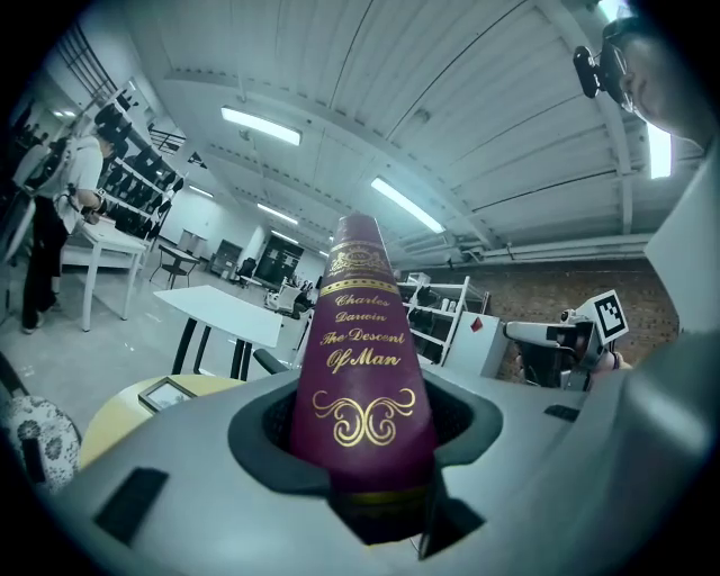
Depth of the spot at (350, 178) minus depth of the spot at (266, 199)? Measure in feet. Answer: -5.5 ft, approximately.
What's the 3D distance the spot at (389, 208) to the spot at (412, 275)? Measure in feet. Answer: approx 5.0 ft
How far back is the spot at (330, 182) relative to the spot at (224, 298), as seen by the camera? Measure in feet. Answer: The spot at (330, 182) is 5.9 ft farther back.
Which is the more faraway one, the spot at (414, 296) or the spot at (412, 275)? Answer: The spot at (412, 275) lies farther out.
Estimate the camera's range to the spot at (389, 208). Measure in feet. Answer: Maybe 10.0 ft.
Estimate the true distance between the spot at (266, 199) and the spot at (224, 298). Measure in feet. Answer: Straight line: 14.6 ft.
